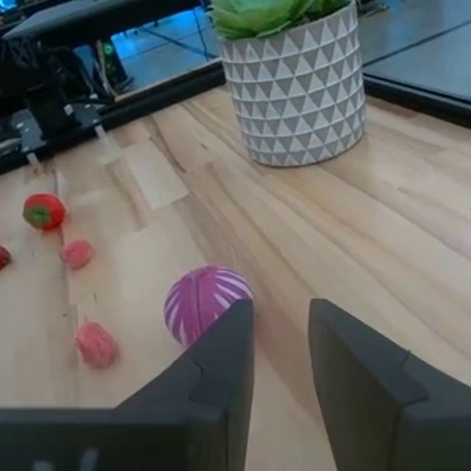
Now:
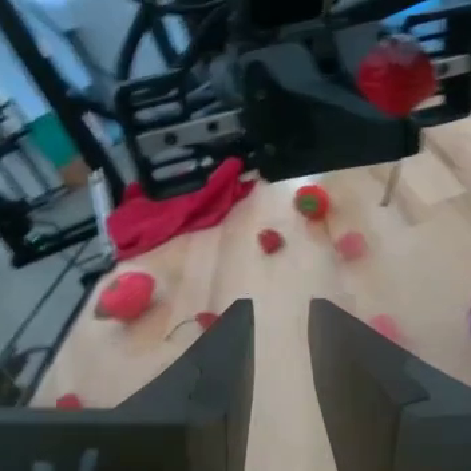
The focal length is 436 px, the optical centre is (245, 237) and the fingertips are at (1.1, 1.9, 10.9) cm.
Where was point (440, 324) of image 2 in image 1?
[150, 322]
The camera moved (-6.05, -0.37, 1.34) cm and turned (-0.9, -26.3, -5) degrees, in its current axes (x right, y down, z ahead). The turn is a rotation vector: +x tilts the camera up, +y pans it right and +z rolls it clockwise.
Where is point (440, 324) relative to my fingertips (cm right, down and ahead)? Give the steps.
In image 1: (150, 322)
Lens distortion: small
With the camera's turn undone = (150, 322) rotated by (0.9, 26.3, 5) degrees = (347, 315)
Parallax in x = 347 - 440 = -93 px
Pixels from centre = 347 - 245 = 102 px
Depth = (focal length × move right - pixels from centre × move ahead) / parallax = (436 × (-6.05) - 102 × 1.34) / (-93) = (-2637.8 - 136.68) / (-93) = -2774.48 / (-93) = 29.8 cm
Right of the camera = (x - centre x) × depth / focal length = (440 - 245) × 29.8 / 436 = 13.3 cm
Down from the camera = (y - centre y) × depth / focal length = (324 - 237) × 29.8 / 436 = 5.9 cm
From the fingertips = (right, down, depth) - fingertips = (13.3, 5.9, 29.8) - (1.1, 1.9, 10.9) = (12.2, 4.0, 18.9) cm
Between the fingers? no
